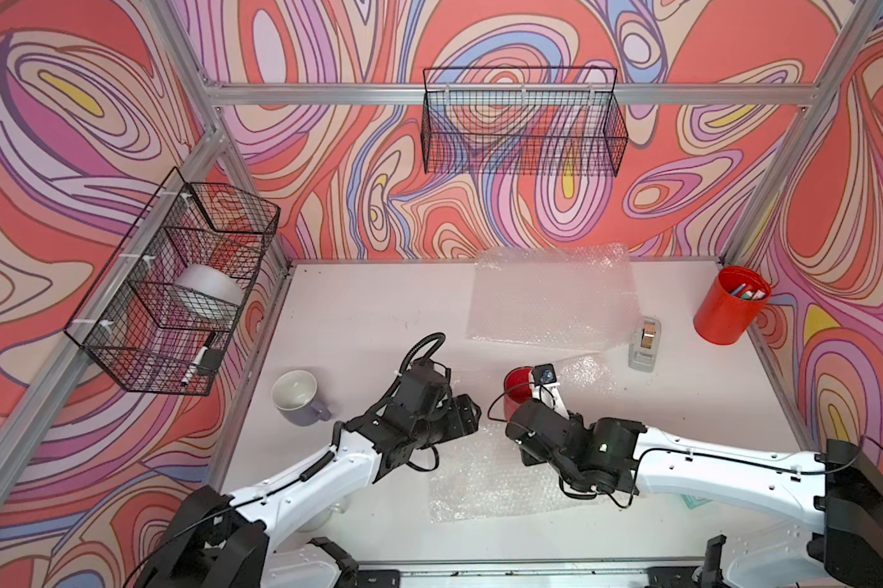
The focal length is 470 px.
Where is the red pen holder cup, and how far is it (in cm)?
(727, 313), 98.8 cm
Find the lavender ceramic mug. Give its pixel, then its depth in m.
(299, 406), 0.873 m
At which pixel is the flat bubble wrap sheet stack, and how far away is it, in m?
(586, 292), 1.147 m
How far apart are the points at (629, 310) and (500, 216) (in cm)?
38.9
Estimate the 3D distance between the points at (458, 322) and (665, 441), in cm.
64.4
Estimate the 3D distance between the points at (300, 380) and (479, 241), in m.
0.566
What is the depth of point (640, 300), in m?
1.137
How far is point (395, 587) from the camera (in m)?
0.749
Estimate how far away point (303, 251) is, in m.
1.236
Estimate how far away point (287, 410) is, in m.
0.872
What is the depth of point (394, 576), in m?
0.759
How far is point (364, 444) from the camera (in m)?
0.589
